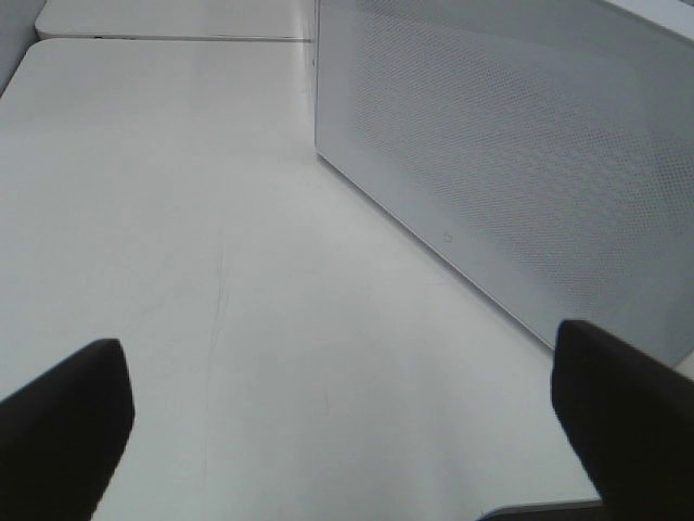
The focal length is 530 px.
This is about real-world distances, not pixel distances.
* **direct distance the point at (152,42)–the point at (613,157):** 62.8 cm.
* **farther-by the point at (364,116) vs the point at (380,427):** 9.1 cm.
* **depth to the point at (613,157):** 30.6 cm.
